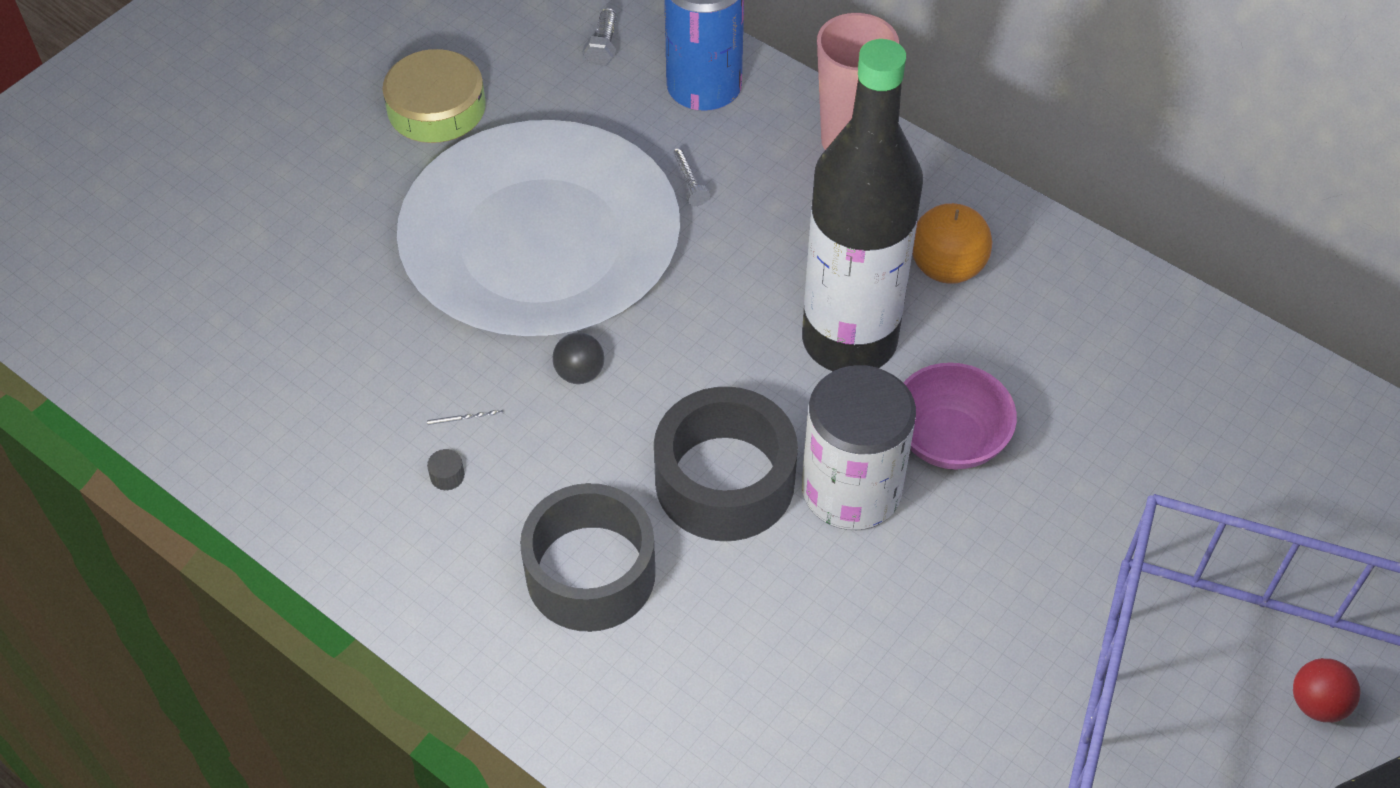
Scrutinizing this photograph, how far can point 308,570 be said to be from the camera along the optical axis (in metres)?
1.232

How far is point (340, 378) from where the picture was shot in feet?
4.361

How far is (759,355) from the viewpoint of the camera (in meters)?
1.341

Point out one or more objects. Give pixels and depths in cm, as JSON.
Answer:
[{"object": "ball", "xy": [1326, 690], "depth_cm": 113.4}]

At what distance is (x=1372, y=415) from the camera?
1.308m

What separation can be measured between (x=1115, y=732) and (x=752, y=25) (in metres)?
1.015

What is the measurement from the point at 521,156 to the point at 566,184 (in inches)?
1.82

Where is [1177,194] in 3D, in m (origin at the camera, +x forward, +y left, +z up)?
(1.670, -0.464, 0.194)

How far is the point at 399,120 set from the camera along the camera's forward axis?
4.775 ft

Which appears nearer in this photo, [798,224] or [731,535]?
[731,535]

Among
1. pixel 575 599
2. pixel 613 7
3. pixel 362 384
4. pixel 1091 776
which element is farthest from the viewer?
pixel 613 7

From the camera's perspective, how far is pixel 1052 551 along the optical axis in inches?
48.84

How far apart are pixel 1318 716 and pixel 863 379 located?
376 mm

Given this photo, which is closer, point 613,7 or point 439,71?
point 439,71

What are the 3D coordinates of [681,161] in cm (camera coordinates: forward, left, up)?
(144.1, 1.6, 19.5)

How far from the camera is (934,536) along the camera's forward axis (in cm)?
124.8

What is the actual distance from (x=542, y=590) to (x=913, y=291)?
0.406 meters

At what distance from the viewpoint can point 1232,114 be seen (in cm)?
155.8
